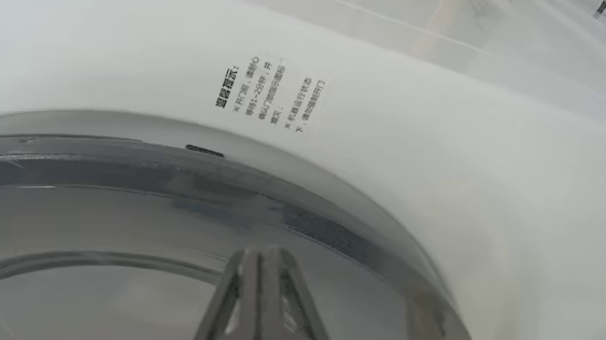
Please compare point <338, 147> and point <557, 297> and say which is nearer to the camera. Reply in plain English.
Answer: The closer one is point <338, 147>.
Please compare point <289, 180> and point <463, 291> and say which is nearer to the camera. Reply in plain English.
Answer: The closer one is point <289, 180>.
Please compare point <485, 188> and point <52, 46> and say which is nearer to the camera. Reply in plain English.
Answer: The closer one is point <52, 46>.
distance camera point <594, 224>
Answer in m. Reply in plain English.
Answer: The depth is 0.33 m.
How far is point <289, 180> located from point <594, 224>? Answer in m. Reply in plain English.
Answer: Best guess: 0.20 m.
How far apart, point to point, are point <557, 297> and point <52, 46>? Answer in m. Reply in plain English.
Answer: Estimated: 0.35 m.
